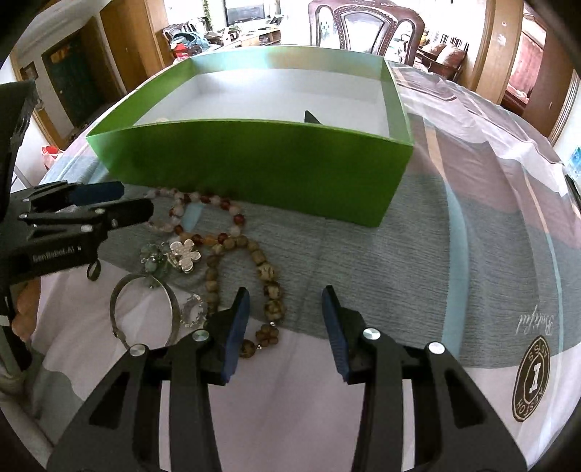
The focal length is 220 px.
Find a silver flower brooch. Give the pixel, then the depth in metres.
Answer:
(184, 254), 0.135 metres

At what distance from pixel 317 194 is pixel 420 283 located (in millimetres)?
91

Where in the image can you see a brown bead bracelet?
[267,286]

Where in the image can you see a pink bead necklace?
[203, 207]

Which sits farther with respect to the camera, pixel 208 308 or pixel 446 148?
pixel 446 148

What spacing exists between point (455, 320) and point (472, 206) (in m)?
0.116

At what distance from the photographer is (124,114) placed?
0.174m

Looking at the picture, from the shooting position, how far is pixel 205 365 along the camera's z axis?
2.56 inches

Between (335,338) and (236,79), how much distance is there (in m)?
0.332

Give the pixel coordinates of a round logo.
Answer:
(532, 378)

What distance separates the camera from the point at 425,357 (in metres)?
0.062

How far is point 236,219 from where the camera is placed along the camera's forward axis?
0.156 meters

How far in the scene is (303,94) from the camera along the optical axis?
0.832 feet

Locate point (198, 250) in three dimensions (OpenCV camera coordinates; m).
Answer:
(-0.062, 0.010, 0.148)

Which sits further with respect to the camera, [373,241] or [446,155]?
[446,155]

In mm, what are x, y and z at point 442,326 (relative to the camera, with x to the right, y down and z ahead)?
(100, 58, 110)

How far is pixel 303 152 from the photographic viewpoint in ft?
0.365

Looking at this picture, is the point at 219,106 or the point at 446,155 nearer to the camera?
the point at 446,155

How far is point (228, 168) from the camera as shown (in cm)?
13.8

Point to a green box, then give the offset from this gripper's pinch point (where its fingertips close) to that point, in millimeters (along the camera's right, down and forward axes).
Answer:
(254, 163), offset (-21, -80, -1)

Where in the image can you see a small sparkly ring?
(192, 310)

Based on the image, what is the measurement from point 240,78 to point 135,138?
0.668ft

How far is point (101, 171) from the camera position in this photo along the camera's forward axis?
211 millimetres
